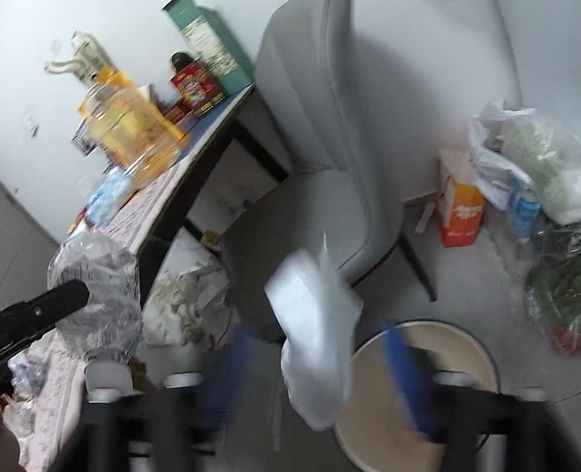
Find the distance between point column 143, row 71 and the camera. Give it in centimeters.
74.9
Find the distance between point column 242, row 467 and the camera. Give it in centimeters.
74.4
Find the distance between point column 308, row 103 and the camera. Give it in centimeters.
64.0
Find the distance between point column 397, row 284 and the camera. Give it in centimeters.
89.2
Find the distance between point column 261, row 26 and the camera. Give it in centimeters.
63.1
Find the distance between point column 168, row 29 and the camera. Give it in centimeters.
64.2
